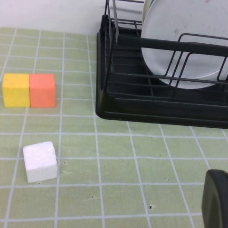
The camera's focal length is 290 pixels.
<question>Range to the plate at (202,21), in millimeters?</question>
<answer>It's about 480 mm away.</answer>
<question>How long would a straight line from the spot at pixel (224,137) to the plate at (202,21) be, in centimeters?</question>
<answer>It comes to 19.4 cm.</answer>
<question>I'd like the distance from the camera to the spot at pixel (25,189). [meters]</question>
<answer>Around 0.334 m.</answer>
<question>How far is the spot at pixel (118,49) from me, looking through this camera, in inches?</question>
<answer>I'd estimate 23.7 in.</answer>
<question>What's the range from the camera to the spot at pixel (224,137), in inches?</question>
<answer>I'd say 17.8 in.</answer>
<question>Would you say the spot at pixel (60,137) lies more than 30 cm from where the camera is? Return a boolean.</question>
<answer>True</answer>
